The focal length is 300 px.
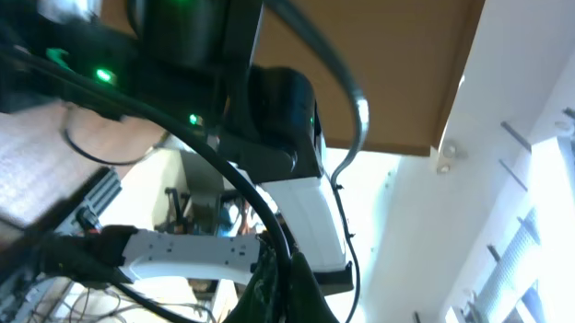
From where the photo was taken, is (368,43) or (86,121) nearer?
(86,121)

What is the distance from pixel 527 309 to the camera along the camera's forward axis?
95.52 inches

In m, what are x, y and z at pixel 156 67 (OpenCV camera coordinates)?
(-0.085, -0.061, 0.193)

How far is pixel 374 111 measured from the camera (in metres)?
0.831

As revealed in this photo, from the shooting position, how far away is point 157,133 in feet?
2.709

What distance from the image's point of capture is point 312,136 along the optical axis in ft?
0.719

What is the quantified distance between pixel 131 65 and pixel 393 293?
13.888ft

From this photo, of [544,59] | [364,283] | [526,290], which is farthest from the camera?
[364,283]

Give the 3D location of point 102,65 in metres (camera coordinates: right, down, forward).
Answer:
(-0.116, -0.060, 0.187)

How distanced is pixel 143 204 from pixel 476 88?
2.839 m

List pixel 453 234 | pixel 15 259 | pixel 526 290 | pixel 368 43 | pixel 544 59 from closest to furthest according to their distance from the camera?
pixel 15 259
pixel 368 43
pixel 544 59
pixel 526 290
pixel 453 234

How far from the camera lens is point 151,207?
2469mm

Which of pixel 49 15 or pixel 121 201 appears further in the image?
pixel 121 201

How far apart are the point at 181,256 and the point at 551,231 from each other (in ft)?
8.326

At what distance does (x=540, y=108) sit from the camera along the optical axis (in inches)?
94.80

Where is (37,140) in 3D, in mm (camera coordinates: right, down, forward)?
(-386, -33, 460)

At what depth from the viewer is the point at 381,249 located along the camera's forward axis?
3431 mm

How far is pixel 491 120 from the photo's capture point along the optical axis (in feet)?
8.253

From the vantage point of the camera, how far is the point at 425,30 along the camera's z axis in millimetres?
694

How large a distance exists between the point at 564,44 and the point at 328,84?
2.434 m

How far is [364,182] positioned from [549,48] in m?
1.776

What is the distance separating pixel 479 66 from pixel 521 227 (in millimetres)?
1450

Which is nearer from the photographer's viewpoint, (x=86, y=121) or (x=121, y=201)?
(x=86, y=121)
